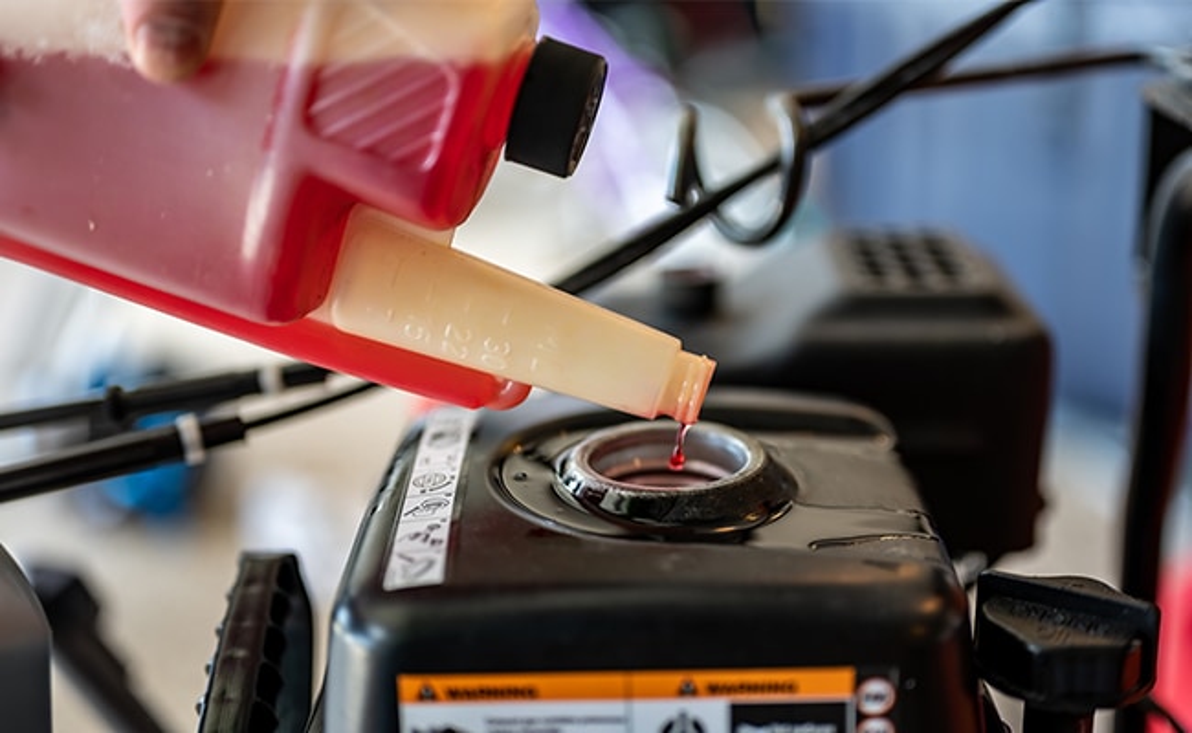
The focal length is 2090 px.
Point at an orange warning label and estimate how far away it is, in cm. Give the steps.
Position in the image: (629, 686)
Endpoints: (398, 689), (853, 682)
Apparent size = √((853 − 398)² + (689 − 682)²) = 455 px
Actual size ≈ 11.0 cm
Distance from the camera = focal length × actual size / apparent size = 2090 × 11.0 / 455 = 50.5 cm
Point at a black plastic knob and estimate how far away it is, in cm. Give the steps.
Position in the image: (1064, 642)
Endpoints: (976, 620), (1154, 664)
Apparent size = √((1154 − 976)² + (664 − 620)²) = 183 px
Actual size ≈ 4.6 cm
Distance from the camera = focal length × actual size / apparent size = 2090 × 4.6 / 183 = 52.5 cm
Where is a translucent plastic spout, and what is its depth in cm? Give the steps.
Position in the image: (505, 321)
Endpoints: (336, 266), (703, 394)
Apparent size = √((703 − 336)² + (394 − 266)²) = 389 px
Actual size ≈ 9.9 cm
Distance from the camera = focal length × actual size / apparent size = 2090 × 9.9 / 389 = 53.2 cm
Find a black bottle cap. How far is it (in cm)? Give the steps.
Position in the image: (556, 109)
Endpoints: (538, 169), (573, 46)
Apparent size = √((573 − 538)² + (169 − 46)²) = 128 px
Actual size ≈ 3.0 cm
Distance from the camera = focal length × actual size / apparent size = 2090 × 3.0 / 128 = 49.0 cm
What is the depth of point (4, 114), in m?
0.501
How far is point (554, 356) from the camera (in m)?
0.538
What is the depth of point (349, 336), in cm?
54.2
